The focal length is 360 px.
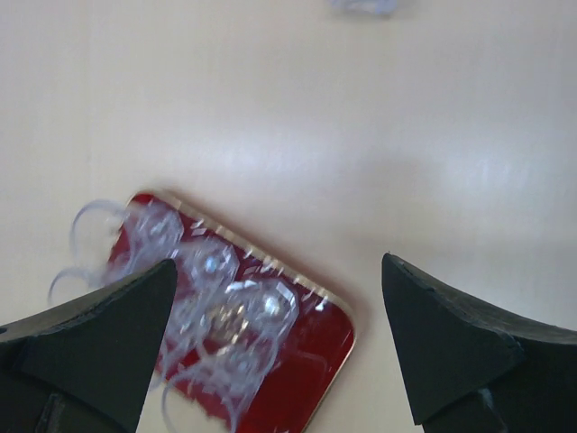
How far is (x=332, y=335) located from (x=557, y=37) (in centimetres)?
26.1

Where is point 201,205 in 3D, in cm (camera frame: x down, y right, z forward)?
(-1.3, -8.2, 32.9)

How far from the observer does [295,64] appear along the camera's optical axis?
287 mm

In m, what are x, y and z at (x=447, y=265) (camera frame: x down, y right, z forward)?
(0.035, 0.117, 0.263)

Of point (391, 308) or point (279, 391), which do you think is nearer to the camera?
point (391, 308)

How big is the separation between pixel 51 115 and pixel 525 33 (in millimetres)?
440

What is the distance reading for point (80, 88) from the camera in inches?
14.34

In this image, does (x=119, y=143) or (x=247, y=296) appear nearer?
(x=247, y=296)

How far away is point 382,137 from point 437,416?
21.3cm

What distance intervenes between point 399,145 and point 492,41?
9.1 cm

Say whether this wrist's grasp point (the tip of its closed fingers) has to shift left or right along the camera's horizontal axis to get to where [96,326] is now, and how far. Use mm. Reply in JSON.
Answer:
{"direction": "left", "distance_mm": 43}

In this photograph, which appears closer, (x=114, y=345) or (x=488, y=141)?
(x=114, y=345)

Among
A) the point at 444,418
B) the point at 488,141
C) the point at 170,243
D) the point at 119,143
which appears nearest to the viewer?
the point at 444,418

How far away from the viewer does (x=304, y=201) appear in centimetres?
29.6

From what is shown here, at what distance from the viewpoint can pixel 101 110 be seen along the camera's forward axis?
0.36 metres

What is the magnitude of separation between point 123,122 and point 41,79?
0.402 feet

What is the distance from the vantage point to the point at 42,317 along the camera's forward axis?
0.283 ft

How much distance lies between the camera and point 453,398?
84 millimetres

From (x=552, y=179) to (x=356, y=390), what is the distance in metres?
0.22

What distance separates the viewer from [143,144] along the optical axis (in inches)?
13.55

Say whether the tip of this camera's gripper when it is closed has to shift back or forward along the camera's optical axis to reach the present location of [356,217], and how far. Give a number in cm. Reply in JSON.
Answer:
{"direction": "forward", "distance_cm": 13.3}

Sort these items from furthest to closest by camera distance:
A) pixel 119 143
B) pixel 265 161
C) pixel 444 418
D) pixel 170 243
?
pixel 119 143 > pixel 170 243 > pixel 265 161 > pixel 444 418

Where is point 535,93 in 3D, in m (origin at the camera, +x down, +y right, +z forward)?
(-0.084, 0.163, 0.235)

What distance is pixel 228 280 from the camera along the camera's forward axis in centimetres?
31.6

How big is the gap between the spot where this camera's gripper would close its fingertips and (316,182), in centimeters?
15.2

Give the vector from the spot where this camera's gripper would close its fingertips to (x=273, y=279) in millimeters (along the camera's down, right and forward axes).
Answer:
(32, -9, 153)

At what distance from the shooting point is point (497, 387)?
0.07 m
